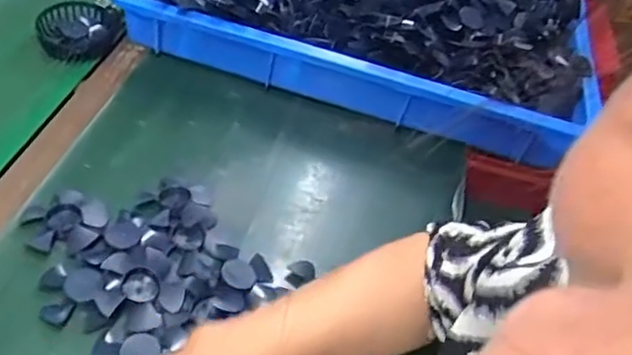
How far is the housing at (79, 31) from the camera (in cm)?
76.0
